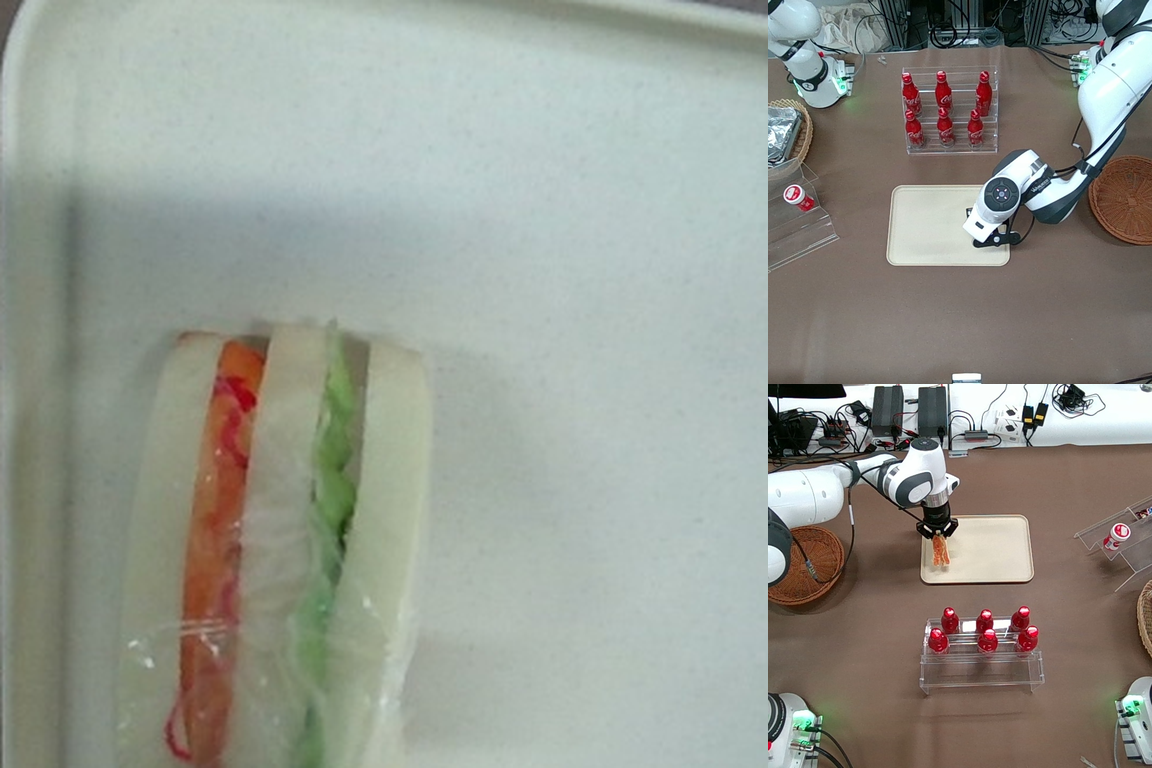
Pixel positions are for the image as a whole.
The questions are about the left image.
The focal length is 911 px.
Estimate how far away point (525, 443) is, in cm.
20.0
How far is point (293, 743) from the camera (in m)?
0.125
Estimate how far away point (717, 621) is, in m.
0.216
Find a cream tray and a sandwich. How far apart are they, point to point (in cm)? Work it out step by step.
Cream tray: at (757, 408), depth ≈ 20.0 cm
Sandwich: at (270, 619), depth ≈ 13.1 cm
Difference across the image ≈ 10.6 cm
Depth difference = 20.0 - 13.1 = 6.9 cm
Distance = √(difference across the image² + depth difference²) = √(10.6² + 6.9²) = 12.6 cm
